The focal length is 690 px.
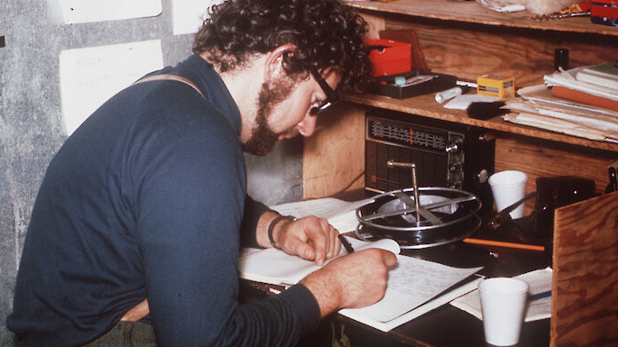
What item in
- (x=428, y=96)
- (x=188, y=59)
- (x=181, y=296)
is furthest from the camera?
(x=428, y=96)

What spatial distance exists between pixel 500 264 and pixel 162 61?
1039 mm

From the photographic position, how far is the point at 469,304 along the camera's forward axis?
1433 mm

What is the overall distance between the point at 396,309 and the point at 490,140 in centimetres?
85

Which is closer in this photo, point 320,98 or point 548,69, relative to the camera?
point 320,98

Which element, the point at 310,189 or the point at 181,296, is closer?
the point at 181,296

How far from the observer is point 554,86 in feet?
5.50

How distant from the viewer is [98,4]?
5.78 ft

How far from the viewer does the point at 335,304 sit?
4.56ft

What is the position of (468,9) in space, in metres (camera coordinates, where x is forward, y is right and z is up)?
(1.84, 0.43, 0.44)

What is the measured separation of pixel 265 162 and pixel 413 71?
55cm

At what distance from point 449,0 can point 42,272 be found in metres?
1.31

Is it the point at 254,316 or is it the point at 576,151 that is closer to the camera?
the point at 254,316

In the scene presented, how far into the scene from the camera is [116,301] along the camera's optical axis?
137cm

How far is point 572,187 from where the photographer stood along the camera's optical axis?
181 centimetres

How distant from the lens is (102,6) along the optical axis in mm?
1768

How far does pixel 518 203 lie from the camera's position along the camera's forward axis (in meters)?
1.87

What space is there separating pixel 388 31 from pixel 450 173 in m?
0.53

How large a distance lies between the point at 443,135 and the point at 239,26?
2.61 feet

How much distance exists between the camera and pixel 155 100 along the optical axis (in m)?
1.23

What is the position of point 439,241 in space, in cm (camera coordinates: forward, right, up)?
(175, 33, -17)

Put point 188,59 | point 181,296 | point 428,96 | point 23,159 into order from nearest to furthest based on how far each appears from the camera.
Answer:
point 181,296 < point 188,59 < point 23,159 < point 428,96

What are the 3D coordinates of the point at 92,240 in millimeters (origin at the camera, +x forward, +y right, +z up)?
(1280, -397, -122)
